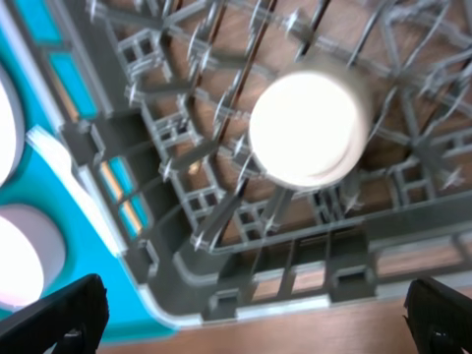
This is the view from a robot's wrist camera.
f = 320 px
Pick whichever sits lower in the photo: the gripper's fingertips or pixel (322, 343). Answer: In the photo, pixel (322, 343) appears lower than the gripper's fingertips.
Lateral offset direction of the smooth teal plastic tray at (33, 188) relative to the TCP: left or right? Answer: Left!
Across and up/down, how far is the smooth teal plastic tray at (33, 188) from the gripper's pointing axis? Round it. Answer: The gripper should go 10 inches to the left and 4 inches down.
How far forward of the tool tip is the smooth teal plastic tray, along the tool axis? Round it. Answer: About 10 inches along the axis.
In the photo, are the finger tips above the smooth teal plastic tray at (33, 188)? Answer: No.
